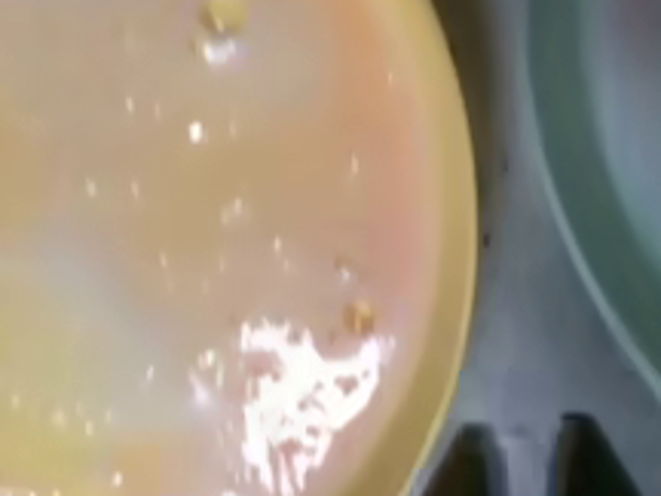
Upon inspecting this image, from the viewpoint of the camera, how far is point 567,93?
0.166 metres

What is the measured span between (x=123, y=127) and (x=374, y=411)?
69 millimetres

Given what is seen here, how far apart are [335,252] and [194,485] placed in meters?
0.053

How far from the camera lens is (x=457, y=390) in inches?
7.25

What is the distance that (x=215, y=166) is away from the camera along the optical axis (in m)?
0.186

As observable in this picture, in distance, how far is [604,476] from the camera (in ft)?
0.259

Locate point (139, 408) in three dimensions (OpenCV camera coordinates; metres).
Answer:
(-0.035, 0.029, 0.200)

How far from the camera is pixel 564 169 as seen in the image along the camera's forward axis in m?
0.167

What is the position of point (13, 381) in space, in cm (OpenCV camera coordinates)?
(-5.9, 2.5, 20.6)

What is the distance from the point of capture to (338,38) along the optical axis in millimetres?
174

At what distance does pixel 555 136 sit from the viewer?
0.548 feet

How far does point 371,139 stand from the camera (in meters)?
0.176

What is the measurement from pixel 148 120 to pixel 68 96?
0.016 metres

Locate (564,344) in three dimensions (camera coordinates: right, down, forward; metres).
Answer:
(0.042, 0.017, 0.176)

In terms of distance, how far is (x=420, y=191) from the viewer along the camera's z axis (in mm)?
176

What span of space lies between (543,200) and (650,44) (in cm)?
3.3

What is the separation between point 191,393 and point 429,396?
4.6cm

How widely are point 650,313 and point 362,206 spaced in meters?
0.054
